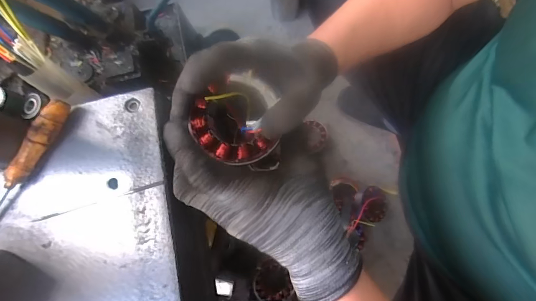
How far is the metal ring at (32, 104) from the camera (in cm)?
40.7
